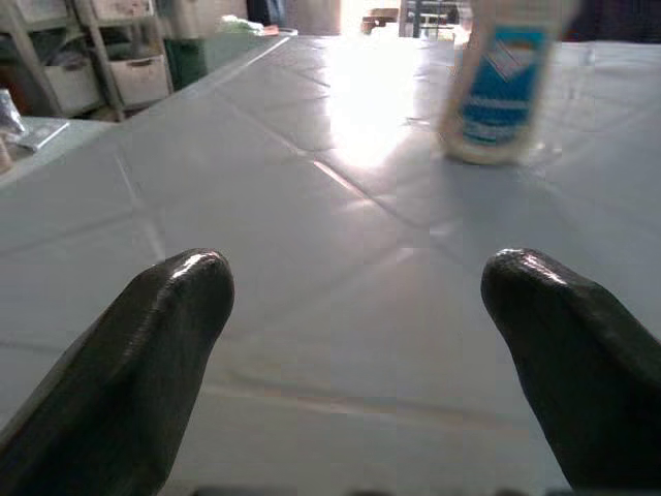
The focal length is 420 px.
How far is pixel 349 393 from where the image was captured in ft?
0.457

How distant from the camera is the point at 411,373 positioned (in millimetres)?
144

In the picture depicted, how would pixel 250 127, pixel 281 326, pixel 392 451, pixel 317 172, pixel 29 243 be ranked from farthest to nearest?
pixel 250 127
pixel 317 172
pixel 29 243
pixel 281 326
pixel 392 451

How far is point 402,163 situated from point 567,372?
0.241 metres

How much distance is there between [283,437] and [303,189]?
0.167 meters

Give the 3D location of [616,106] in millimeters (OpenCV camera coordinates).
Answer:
(270, -133, 392)

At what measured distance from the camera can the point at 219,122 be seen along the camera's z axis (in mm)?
377

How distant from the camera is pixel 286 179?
278mm

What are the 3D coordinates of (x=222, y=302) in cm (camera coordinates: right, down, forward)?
(-2.5, 1.3, 9.8)

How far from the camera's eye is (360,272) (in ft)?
0.635

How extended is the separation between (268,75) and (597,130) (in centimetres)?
37.5

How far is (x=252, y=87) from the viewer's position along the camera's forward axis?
48.2 cm

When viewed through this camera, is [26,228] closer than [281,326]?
No

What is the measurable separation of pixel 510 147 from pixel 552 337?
0.732 feet

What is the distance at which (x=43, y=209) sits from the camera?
0.249 meters

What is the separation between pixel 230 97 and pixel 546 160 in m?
0.316

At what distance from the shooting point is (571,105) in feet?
1.323

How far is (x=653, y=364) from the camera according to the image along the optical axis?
0.063 meters

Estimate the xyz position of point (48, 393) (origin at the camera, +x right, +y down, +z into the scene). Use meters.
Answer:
(-0.042, 0.021, 0.061)

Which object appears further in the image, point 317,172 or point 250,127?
point 250,127

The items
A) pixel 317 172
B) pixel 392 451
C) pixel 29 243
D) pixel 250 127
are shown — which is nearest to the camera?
pixel 392 451

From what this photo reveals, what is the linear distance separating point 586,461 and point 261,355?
0.107m

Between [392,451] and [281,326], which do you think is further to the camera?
[281,326]
